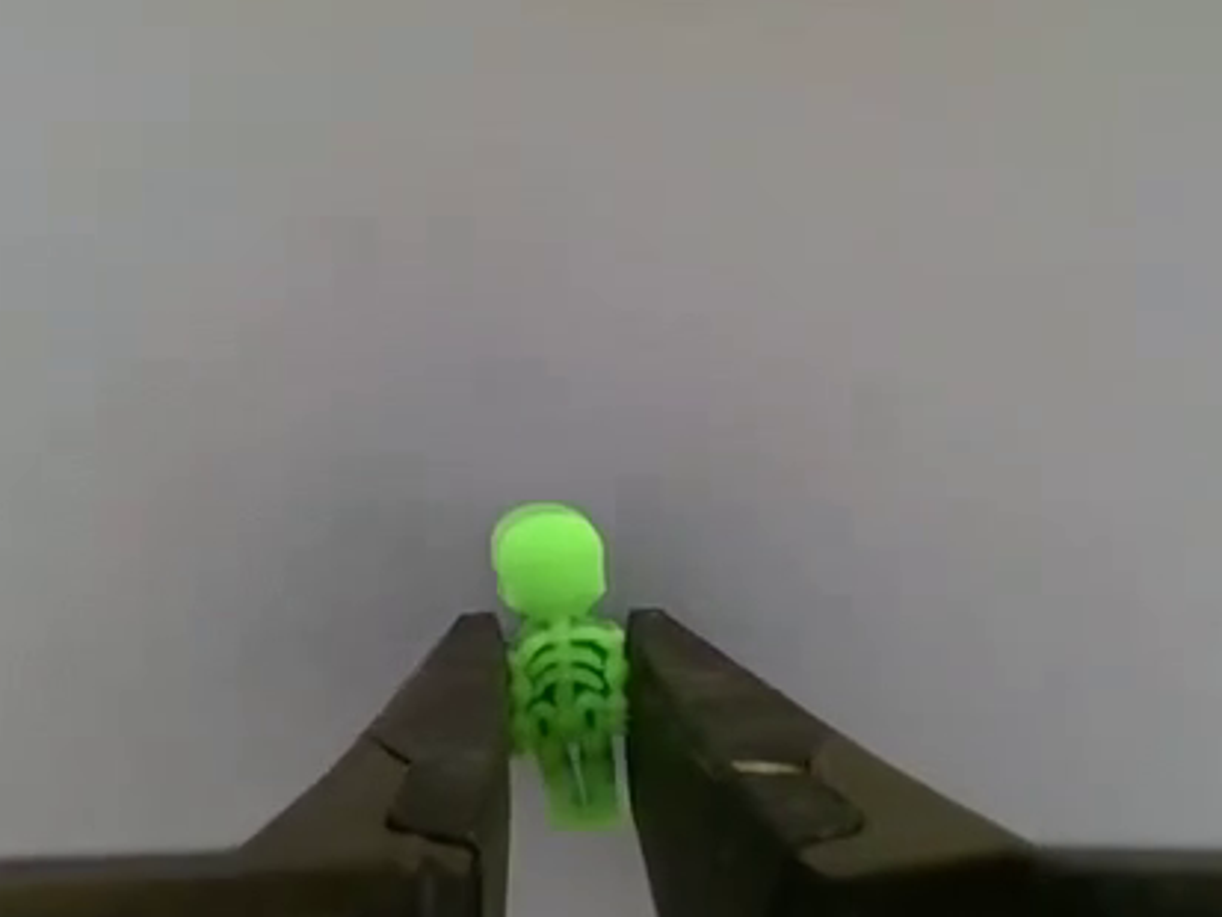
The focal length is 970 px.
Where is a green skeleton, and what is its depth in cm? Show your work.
Pixel: (548, 545)
Edge pixels: (548, 505), (581, 826)
Span in pixels = sqrt((581 - 548)^2 + (826 - 505)^2) = 323 px
Real span ≈ 3.4 cm
Distance = focal length * real span / span in pixels = 970 * 3.4 / 323 = 10.2 cm
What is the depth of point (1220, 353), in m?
0.12
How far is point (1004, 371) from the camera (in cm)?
11.7
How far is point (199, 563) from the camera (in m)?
0.12
